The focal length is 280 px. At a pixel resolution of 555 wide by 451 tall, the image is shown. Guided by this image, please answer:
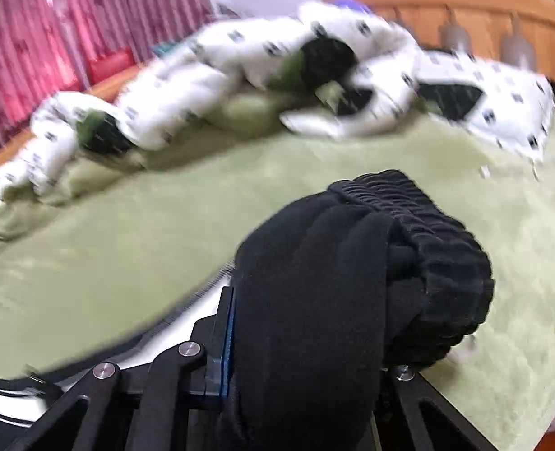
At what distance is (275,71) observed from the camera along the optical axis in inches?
20.37

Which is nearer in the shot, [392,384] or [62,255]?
[392,384]

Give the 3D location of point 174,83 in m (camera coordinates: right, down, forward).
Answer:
(-0.215, -0.305, 0.511)

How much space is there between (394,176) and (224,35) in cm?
50.3

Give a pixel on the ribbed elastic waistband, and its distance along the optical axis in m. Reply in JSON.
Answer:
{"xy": [442, 242], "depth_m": 0.119}

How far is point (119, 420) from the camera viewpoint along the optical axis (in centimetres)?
5.0

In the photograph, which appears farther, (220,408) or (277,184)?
(277,184)

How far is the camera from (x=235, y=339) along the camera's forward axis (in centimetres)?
7.9

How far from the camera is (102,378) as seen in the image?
0.06 meters

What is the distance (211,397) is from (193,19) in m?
2.59

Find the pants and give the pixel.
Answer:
[339, 278]

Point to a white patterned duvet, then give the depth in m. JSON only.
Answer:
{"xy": [230, 84], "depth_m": 0.541}

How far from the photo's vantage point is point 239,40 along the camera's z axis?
467 millimetres

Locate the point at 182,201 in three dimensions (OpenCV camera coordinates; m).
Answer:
(-0.173, -0.044, 0.483)

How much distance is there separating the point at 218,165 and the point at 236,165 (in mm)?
44

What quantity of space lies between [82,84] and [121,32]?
52.3cm

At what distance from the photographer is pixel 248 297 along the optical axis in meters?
0.09

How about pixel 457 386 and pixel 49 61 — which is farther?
pixel 49 61

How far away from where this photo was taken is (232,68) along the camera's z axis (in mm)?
517

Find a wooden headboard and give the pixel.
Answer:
(474, 16)

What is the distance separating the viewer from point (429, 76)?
23.42 inches
